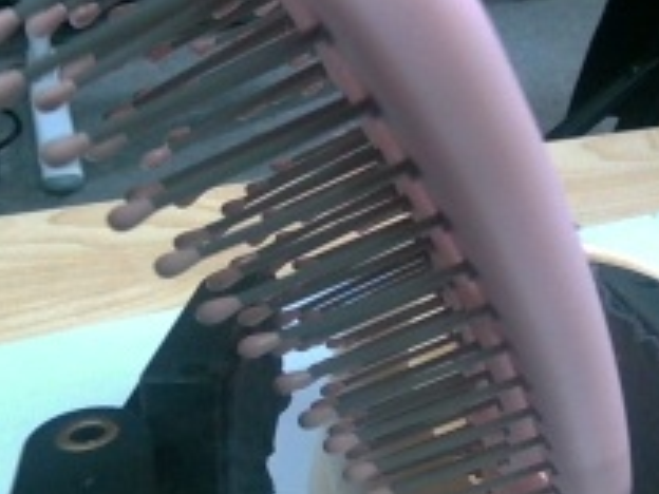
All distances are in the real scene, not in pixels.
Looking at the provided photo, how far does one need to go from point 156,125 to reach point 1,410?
187 mm

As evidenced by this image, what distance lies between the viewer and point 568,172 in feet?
1.35

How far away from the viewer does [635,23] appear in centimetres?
128.9

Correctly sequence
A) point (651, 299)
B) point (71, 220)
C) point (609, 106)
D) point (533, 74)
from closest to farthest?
point (651, 299) < point (71, 220) < point (609, 106) < point (533, 74)

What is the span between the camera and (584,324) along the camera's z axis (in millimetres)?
60

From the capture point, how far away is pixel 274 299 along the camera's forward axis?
77 mm

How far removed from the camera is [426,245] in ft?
0.21

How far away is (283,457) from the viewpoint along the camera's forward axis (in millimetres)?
217

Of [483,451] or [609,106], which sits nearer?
[483,451]

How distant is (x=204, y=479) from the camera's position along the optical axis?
76 mm

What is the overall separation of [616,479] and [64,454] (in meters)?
0.06

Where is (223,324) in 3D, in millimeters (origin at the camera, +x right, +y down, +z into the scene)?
(-13, 10, 87)

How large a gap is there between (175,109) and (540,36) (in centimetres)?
234.7

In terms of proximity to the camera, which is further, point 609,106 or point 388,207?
point 609,106

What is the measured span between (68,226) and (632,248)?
0.871ft

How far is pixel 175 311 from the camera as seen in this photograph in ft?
0.85

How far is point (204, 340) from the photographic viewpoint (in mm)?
84

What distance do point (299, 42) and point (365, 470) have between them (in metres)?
0.05

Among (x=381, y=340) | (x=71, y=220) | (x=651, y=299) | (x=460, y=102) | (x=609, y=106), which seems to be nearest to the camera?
(x=460, y=102)

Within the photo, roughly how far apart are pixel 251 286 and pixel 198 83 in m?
0.02

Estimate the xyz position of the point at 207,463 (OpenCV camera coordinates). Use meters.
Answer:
(-0.013, 0.024, 0.075)

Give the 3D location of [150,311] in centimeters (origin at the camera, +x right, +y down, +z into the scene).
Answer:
(-7.3, 2.7, 28.5)
